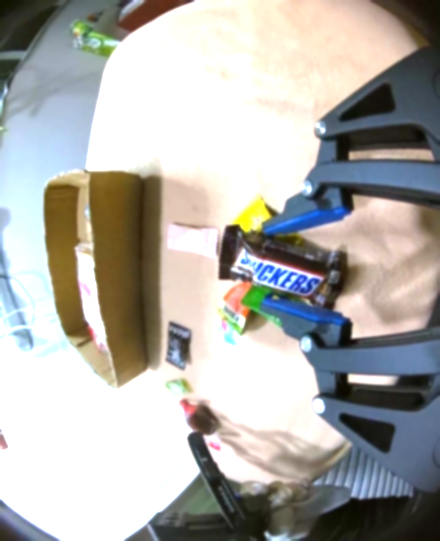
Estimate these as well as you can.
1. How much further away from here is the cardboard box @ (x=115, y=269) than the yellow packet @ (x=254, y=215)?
~48 millimetres
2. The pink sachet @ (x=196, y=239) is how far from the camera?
~167 millimetres
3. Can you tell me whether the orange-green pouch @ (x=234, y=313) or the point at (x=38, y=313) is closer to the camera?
the orange-green pouch @ (x=234, y=313)
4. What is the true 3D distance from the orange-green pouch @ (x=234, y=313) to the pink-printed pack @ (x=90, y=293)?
~182 millimetres
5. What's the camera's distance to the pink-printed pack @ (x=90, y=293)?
~221 millimetres
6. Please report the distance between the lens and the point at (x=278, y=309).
~97 millimetres
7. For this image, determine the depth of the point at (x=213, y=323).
~183 millimetres
